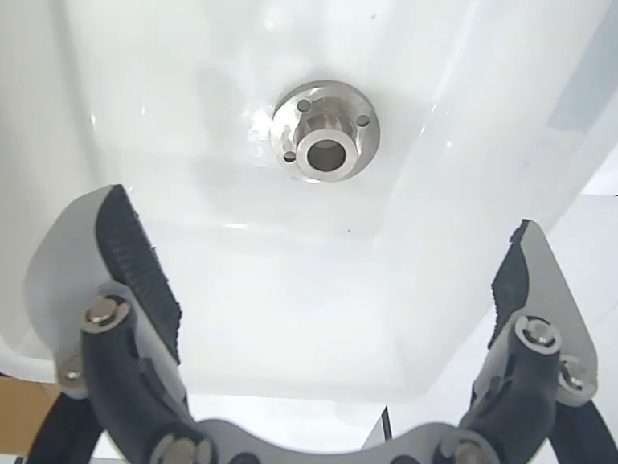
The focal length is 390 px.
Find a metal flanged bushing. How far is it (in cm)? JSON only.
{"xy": [325, 133], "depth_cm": 17.7}
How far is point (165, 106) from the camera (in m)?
0.189
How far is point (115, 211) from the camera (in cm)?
10.2
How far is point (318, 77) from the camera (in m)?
0.184
